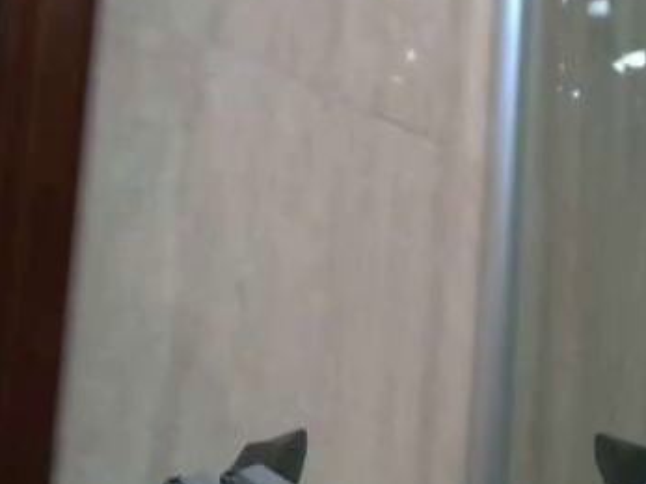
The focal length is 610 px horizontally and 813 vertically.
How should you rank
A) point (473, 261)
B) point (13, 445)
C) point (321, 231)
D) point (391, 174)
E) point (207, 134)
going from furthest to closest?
point (473, 261), point (391, 174), point (321, 231), point (207, 134), point (13, 445)

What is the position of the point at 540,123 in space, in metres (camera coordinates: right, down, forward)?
(0.287, -0.117, 0.762)

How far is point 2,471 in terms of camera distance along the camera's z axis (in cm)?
44.6

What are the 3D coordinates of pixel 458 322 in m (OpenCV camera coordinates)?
(0.172, 0.075, 0.742)

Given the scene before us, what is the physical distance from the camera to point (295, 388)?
0.602m

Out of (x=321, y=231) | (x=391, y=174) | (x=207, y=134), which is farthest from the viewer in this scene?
(x=391, y=174)

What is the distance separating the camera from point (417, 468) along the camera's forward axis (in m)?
0.696

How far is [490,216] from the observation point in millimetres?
769

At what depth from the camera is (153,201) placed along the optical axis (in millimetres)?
527

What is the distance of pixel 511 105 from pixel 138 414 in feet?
1.737

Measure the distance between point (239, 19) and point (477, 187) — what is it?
352 millimetres

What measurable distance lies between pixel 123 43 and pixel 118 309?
6.25 inches

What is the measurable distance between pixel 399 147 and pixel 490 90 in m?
0.181

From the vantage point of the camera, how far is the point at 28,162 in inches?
18.11

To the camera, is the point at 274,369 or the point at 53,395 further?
the point at 274,369

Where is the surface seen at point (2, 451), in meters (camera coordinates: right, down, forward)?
(-0.211, 0.106, 0.447)

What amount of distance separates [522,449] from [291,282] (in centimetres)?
34.2

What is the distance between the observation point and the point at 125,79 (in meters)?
0.517

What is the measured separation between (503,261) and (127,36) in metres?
0.476

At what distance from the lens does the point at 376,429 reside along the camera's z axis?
661 millimetres

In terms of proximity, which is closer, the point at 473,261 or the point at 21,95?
the point at 21,95

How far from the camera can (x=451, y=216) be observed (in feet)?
2.425

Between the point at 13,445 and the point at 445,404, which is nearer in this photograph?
the point at 13,445
